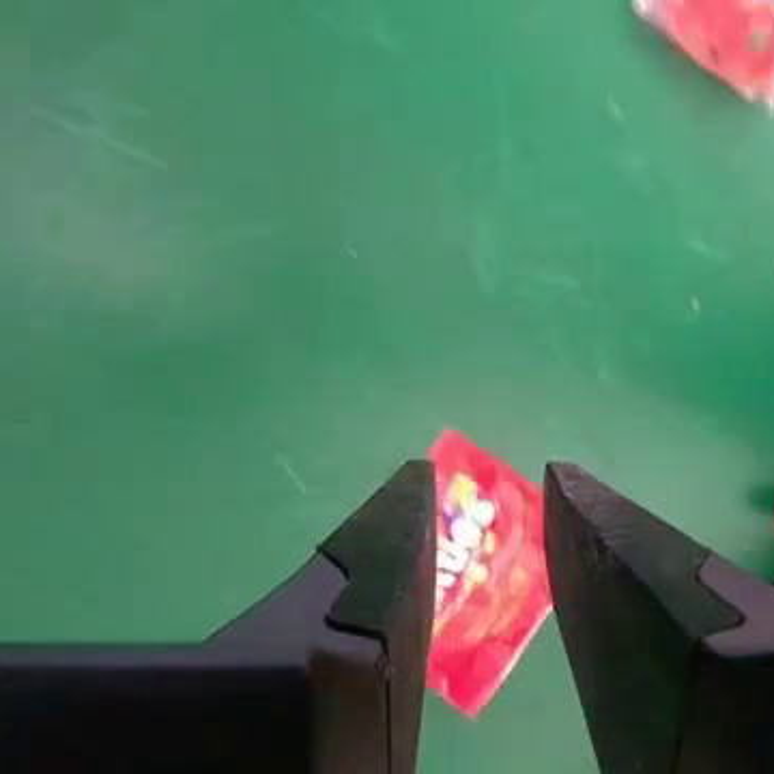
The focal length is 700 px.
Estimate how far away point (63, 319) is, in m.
0.217
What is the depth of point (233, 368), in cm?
23.1
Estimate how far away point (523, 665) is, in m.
0.273
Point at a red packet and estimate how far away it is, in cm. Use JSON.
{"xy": [493, 603], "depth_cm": 26.2}
